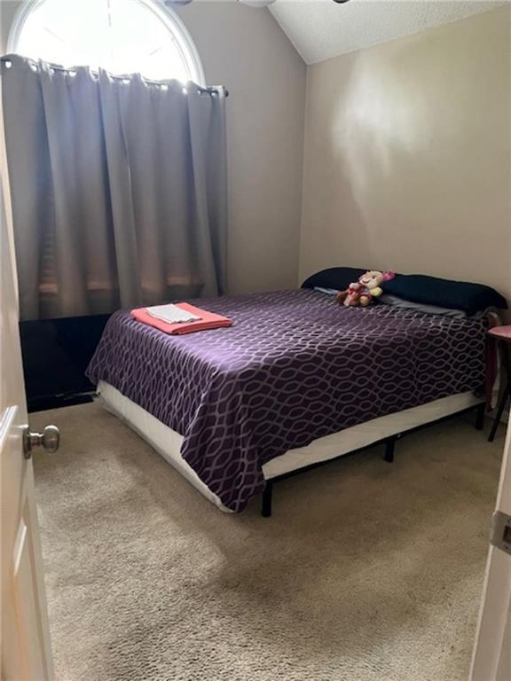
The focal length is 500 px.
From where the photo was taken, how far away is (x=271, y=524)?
2.08 m

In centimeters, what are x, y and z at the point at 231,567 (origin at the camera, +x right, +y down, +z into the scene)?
(-9, 83, 184)

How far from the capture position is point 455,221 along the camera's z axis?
322 cm

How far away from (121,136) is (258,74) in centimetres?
130

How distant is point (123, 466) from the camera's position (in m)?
2.54

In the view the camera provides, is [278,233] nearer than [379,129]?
No

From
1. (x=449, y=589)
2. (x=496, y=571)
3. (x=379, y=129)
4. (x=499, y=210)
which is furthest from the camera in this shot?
(x=379, y=129)

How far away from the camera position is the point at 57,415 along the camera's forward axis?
3.14 meters

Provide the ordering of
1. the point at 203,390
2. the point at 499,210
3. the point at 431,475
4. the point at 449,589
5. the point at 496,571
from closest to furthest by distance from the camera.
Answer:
the point at 496,571 < the point at 449,589 < the point at 203,390 < the point at 431,475 < the point at 499,210

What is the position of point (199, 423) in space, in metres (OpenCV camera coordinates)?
(-0.23, 0.34, 2.03)

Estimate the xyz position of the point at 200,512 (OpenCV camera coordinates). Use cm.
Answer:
(-23, 74, 216)

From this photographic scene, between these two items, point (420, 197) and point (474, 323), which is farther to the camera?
point (420, 197)

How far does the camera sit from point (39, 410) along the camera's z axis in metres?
3.22

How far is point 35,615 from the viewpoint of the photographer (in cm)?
96

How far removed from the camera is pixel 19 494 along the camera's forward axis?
0.88 meters

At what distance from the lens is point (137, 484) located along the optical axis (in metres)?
2.38

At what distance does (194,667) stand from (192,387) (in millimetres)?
1038

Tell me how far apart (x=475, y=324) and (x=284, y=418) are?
141cm

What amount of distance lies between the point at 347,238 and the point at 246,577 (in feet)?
9.44

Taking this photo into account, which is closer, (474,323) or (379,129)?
(474,323)

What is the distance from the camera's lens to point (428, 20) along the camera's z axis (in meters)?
3.14

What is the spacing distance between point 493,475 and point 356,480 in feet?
2.27

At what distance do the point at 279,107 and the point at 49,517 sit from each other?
3.45 meters
